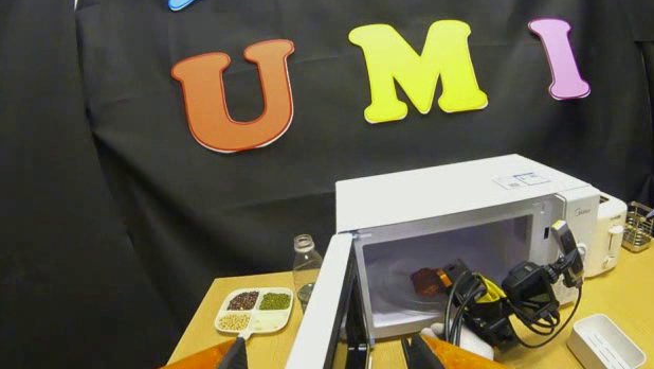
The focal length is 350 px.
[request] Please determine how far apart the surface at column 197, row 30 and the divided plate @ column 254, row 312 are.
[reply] ~0.753 metres.
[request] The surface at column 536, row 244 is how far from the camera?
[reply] ~0.425 metres.
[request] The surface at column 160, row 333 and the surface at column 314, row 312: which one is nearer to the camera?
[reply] The surface at column 314, row 312.
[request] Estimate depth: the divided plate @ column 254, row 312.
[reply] ~0.591 metres.
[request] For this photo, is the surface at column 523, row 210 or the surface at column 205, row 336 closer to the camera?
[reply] The surface at column 523, row 210.
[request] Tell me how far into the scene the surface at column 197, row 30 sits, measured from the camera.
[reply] ~0.728 metres.
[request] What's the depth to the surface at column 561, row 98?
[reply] ~0.782 metres.
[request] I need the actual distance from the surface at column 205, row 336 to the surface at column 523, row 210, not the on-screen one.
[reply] ~0.585 metres.
